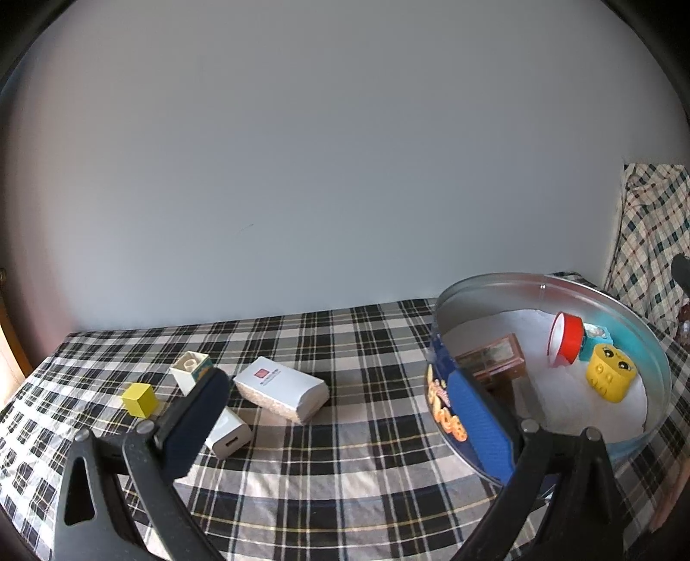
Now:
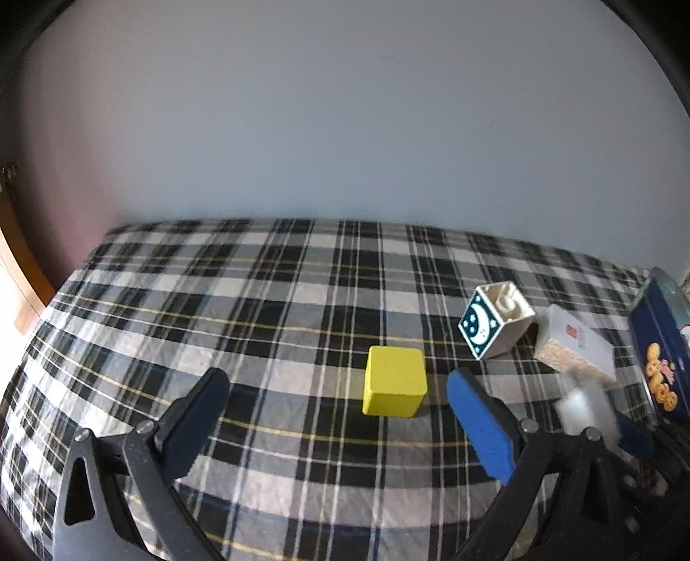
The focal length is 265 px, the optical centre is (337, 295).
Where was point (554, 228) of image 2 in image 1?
[343, 291]
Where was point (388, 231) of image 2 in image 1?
[200, 329]
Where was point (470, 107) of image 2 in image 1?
[226, 228]
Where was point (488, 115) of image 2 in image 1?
[240, 228]
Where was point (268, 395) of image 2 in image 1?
[106, 408]
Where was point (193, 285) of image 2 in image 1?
[99, 365]
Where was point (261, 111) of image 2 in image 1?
[128, 263]
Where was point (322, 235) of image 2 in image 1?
[164, 336]
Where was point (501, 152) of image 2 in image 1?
[260, 251]
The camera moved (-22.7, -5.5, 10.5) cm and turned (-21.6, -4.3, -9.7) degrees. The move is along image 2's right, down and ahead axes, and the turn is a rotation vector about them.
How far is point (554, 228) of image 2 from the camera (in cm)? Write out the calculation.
In image 1: (343, 291)
Lens distortion: too large to triangulate
Depth by eye ≈ 24.4 cm
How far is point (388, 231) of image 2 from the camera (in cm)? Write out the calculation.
In image 1: (200, 329)
Lens distortion: too large to triangulate
Depth by eye ≈ 25.9 cm
